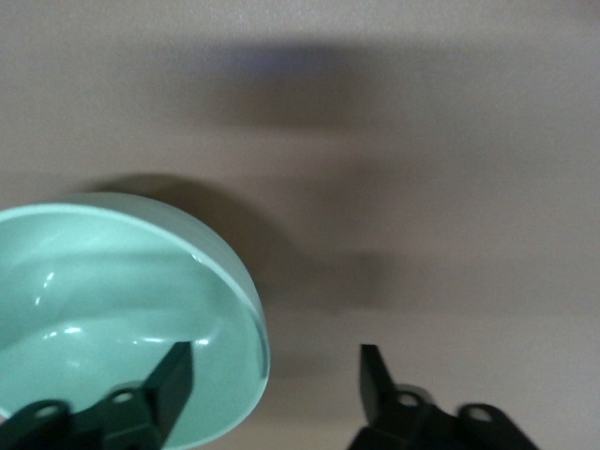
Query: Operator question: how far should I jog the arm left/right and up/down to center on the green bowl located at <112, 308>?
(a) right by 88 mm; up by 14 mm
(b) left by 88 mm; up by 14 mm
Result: (b)
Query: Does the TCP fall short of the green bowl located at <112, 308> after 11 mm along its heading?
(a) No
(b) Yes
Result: (b)
